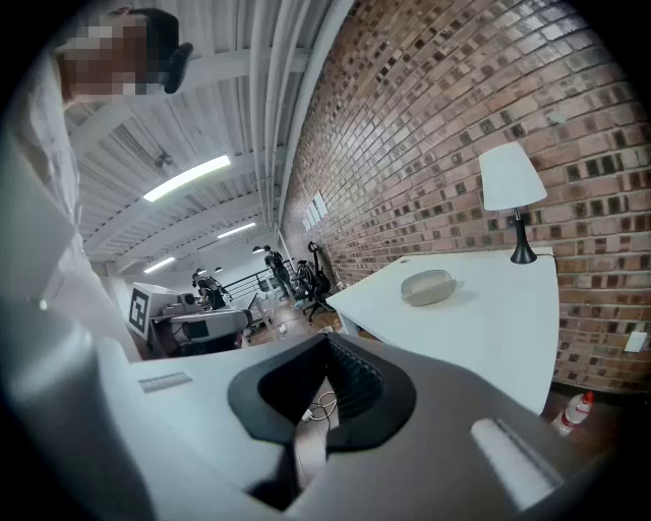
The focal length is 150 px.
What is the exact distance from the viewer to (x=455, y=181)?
51.0 centimetres

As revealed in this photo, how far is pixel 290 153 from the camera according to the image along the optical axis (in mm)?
2030

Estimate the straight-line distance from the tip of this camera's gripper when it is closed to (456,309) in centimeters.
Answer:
40.7

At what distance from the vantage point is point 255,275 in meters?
3.91

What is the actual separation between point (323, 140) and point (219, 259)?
4.24 m

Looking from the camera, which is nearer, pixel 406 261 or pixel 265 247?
pixel 406 261

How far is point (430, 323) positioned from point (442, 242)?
54.8cm

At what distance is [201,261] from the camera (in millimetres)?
3793

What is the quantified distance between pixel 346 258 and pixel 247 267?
131.00 inches

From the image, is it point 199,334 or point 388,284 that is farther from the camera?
point 388,284

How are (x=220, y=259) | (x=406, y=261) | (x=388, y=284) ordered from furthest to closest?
(x=220, y=259) → (x=406, y=261) → (x=388, y=284)

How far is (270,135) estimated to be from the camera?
1559mm

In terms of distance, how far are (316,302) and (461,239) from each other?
2126 mm

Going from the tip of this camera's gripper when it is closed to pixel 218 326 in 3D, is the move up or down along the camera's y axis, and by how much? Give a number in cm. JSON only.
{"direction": "down", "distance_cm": 2.7}

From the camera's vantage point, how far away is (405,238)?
90.9 centimetres

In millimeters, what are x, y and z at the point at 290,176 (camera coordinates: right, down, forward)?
(-644, -1422, 2470)

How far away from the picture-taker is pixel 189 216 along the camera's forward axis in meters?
3.14

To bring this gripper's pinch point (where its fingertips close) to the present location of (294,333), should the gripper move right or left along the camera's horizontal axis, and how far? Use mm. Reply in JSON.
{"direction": "left", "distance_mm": 485}

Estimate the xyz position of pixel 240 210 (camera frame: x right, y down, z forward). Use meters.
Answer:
(-2.248, -1.241, 3.595)

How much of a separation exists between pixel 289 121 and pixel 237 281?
3836mm

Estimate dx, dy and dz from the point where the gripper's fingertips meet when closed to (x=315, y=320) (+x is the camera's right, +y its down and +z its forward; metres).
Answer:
(-0.173, 0.921, 2.208)

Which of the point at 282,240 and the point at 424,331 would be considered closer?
the point at 424,331

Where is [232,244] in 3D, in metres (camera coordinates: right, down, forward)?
(-2.718, -0.380, 4.003)

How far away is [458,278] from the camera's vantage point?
0.45 m

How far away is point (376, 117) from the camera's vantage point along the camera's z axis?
678 millimetres

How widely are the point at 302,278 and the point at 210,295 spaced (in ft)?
8.98

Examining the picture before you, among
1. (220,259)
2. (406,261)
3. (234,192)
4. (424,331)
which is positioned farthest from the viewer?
(220,259)
